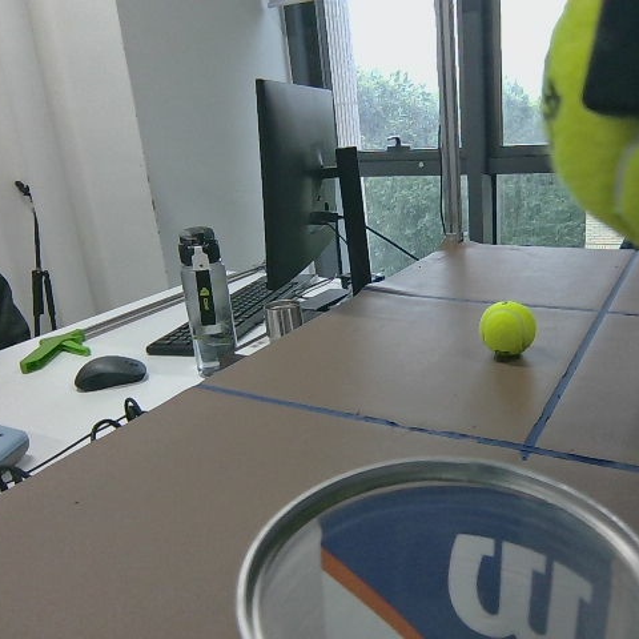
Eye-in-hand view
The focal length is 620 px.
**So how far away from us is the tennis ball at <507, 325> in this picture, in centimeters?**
72.8 centimeters

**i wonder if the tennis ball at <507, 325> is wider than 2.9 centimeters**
Yep

